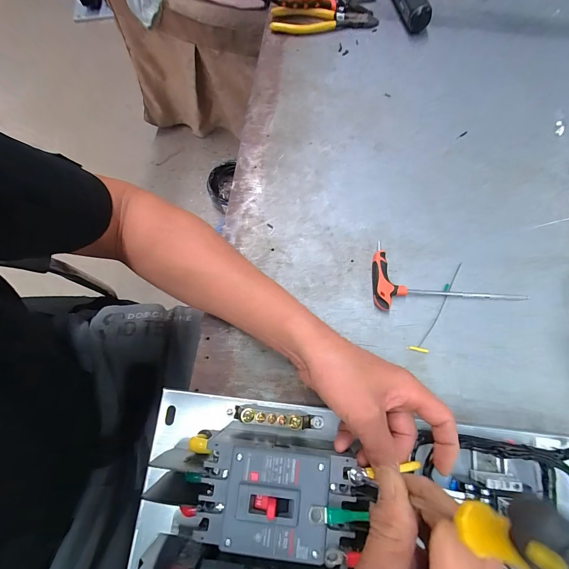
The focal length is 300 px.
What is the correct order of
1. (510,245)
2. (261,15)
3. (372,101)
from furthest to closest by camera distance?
1. (261,15)
2. (372,101)
3. (510,245)

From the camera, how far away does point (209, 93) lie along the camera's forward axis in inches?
37.80

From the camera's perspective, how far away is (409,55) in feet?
1.53

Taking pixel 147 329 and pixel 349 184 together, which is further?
pixel 147 329

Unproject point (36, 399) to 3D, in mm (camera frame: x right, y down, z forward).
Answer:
(-299, 139, 368)

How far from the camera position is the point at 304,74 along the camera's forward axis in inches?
17.62

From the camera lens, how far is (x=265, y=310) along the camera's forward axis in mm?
274

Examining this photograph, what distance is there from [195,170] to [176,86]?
25.8 centimetres

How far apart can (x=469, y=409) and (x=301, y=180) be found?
13.51 inches

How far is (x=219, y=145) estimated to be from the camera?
44.10 inches

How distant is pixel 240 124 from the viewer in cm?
105.8

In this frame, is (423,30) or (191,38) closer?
(423,30)

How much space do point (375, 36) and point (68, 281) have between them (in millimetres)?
632

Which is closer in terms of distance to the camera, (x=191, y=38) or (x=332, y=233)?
(x=332, y=233)

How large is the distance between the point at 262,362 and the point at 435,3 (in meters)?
0.64

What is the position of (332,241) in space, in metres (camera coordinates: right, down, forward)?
(0.062, -0.056, 0.383)

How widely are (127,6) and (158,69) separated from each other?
16.6 cm

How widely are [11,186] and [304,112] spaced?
363mm

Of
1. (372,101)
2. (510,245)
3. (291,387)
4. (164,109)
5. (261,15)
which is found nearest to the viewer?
(291,387)

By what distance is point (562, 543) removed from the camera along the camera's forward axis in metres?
0.08

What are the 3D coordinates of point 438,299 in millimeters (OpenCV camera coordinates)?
(187, 18, 357)

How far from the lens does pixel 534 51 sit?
0.44m

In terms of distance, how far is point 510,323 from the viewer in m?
0.35
